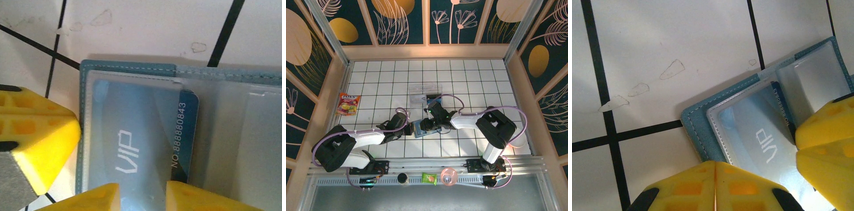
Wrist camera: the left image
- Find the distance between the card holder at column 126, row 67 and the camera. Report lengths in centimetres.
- The camera is 10.8 centimeters from the card holder at column 126, row 67.
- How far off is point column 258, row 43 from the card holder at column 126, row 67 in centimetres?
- I'd say 5.7 centimeters.
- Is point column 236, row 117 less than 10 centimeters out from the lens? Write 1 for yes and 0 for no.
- 1
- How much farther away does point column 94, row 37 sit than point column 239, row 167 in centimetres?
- Roughly 4.2 centimeters farther from the camera.
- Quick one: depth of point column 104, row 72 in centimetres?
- Around 11.4 centimeters.
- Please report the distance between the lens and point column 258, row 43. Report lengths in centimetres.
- Point column 258, row 43 sits about 7.8 centimeters away.
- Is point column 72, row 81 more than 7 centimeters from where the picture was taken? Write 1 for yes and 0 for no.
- 1
